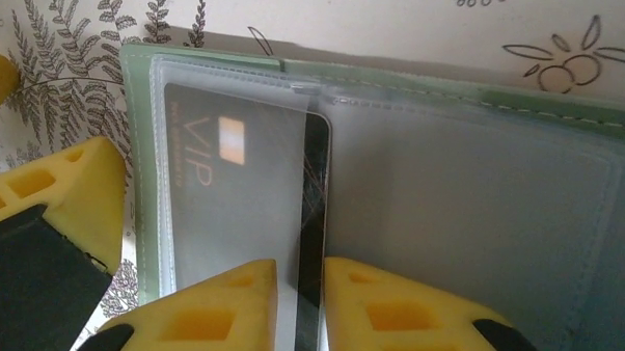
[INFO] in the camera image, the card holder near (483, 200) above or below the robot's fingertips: Above
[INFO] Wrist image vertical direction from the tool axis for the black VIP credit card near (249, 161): Up
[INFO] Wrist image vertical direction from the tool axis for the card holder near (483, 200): Up
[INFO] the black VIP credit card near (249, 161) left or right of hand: Left
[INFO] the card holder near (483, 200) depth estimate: 7 cm
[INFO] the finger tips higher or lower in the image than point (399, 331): Higher
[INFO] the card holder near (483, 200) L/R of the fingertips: Right
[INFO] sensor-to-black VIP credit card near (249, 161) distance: 11 cm
